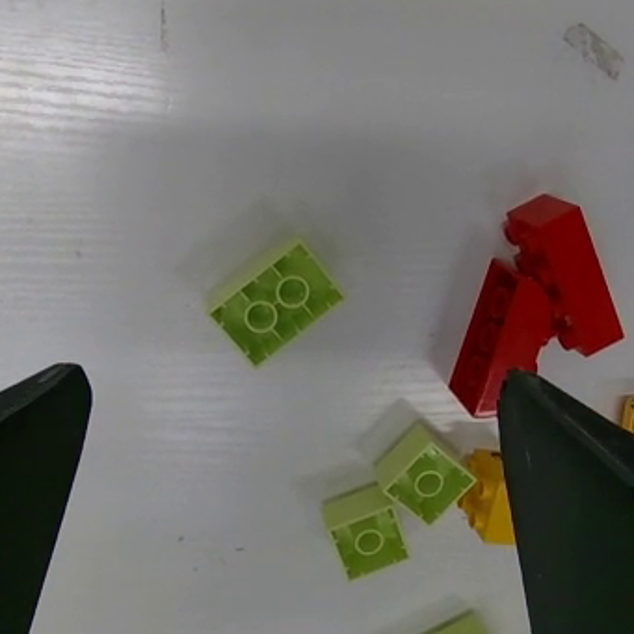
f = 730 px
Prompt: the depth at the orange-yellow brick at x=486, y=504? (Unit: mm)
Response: 328 mm

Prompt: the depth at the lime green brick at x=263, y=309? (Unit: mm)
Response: 291 mm

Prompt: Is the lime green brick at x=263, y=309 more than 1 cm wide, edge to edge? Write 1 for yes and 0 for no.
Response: 1

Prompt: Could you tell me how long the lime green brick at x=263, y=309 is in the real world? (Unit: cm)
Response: 4.6 cm

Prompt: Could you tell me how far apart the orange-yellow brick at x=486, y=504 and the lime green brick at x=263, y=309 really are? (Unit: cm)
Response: 13.7 cm

